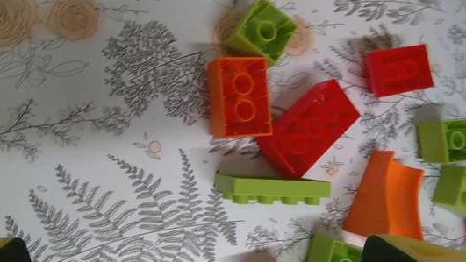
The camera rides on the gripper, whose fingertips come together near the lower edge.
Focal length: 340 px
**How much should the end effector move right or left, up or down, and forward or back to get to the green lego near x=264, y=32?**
right 4.6 cm, up 3.1 cm and forward 15.4 cm

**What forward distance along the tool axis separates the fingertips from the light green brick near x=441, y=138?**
14.8 cm

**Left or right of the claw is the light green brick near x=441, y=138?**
right

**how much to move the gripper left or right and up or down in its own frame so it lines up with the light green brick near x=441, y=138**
right 18.1 cm and down 4.1 cm

